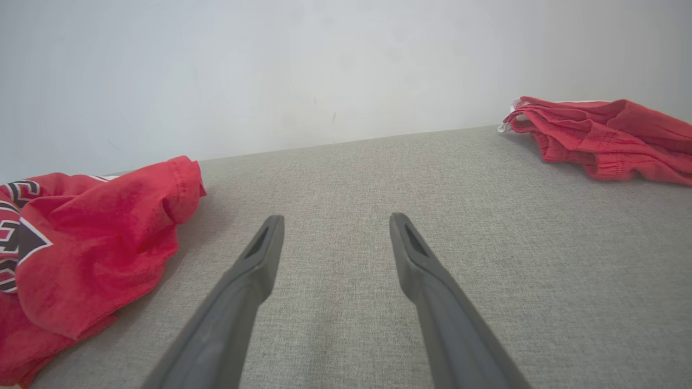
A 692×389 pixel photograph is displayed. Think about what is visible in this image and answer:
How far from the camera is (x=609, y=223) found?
0.190 m

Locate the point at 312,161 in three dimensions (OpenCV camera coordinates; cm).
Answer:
(-4.9, -7.5, 36.4)

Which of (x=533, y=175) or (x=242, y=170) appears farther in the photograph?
(x=242, y=170)

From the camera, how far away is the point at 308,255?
0.211 metres

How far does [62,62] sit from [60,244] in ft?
2.173

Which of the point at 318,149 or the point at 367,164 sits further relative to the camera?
the point at 318,149

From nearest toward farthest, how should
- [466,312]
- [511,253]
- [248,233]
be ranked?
[466,312] < [511,253] < [248,233]

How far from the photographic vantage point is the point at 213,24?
0.479 metres

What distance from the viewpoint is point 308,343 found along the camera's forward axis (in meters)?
0.158

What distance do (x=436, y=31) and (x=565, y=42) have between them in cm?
22.4

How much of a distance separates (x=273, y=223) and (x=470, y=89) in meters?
0.529

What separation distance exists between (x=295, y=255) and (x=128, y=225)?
136mm

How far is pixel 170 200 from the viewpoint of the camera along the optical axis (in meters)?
0.217

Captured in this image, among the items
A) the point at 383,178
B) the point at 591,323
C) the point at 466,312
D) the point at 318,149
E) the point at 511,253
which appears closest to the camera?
the point at 466,312

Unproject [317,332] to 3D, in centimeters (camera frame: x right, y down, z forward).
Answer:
(-1.9, 7.2, 16.3)

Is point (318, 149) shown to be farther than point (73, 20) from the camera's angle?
No

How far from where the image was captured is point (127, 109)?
1.920 feet

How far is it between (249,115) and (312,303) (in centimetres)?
51.3

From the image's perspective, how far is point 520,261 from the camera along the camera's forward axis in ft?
0.582

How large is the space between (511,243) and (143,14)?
0.714 m

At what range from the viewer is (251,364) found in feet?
0.504

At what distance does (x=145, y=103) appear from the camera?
574 millimetres

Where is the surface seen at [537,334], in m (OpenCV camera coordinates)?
(0.104, 0.066, 0.141)
